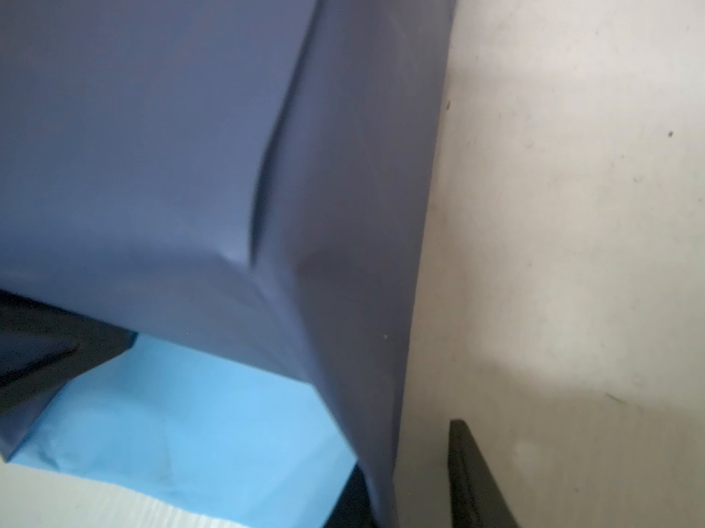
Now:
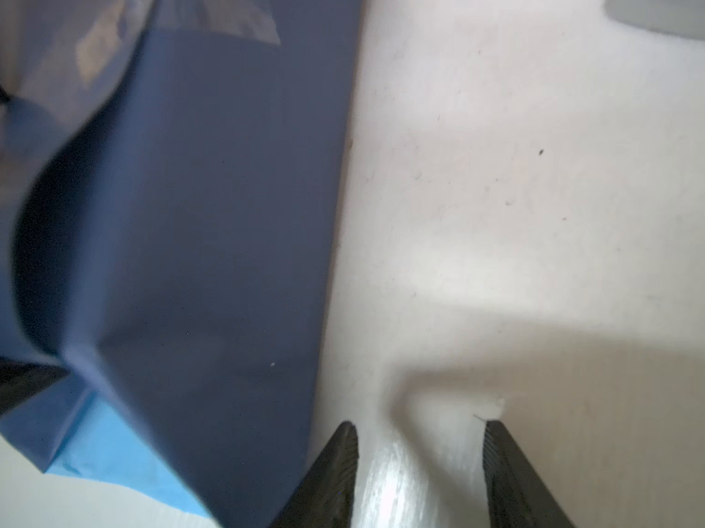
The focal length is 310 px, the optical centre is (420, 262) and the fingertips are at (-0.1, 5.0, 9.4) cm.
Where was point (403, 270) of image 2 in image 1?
[515, 238]
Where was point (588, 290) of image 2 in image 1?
out of view
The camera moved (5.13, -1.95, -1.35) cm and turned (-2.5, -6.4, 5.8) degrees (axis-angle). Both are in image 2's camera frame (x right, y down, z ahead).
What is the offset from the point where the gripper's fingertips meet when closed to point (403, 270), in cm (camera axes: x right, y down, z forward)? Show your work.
Match in image 1: (515, 238)
Lens distortion: small
With the camera's turn undone = (515, 238) rotated by (2.5, 6.4, -5.8) degrees = (551, 211)
Shift in x = 551 − 403 = 148 px
Pixels from centre = 551 − 420 = 131 px
Depth = (focal length × move right − pixels from centre × move ahead) / shift = (310 × 5.13 − 131 × (-1.35)) / 148 = (1590.3 − (-176.85)) / 148 = 1767.15 / 148 = 11.9 cm
Right of the camera = (x − centre x) × depth / focal length = (403 − 420) × 11.9 / 310 = -0.7 cm
Down from the camera = (y − centre y) × depth / focal length = (270 − 262) × 11.9 / 310 = 0.3 cm
From the fingertips = (right, down, depth) − fingertips = (-0.7, 0.3, 11.9) − (-0.1, 5.0, 9.4) = (-0.6, -4.7, 2.5) cm
Would closing now pinch that exact spot? no
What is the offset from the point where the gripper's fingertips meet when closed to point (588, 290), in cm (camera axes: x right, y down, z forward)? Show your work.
Match in image 1: out of view, so can't triangulate
Depth ≈ 9.6 cm
Right of the camera = (x − centre x) × depth / focal length = (588 − 420) × 9.6 / 310 = 5.2 cm
Down from the camera = (y − centre y) × depth / focal length = (290 − 262) × 9.6 / 310 = 0.9 cm
From the fingertips = (right, down, depth) − fingertips = (5.2, 0.9, 9.6) − (-0.1, 5.0, 9.4) = (5.3, -4.1, 0.2) cm
Would closing now pinch that exact spot? no
